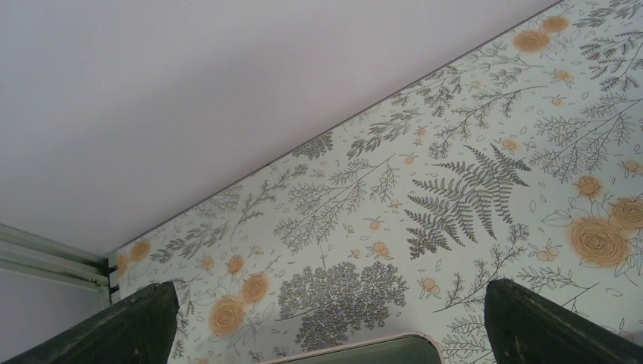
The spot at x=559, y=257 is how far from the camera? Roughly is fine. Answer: Approximately 11 inches
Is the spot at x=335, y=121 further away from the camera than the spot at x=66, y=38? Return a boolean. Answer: True
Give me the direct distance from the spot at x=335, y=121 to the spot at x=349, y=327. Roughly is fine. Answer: Approximately 10 inches
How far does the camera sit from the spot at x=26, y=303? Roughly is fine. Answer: Approximately 14 inches
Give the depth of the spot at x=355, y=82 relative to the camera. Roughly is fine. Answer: Approximately 16 inches
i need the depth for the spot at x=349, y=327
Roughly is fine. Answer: Approximately 12 inches
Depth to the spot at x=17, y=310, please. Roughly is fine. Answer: Approximately 13 inches
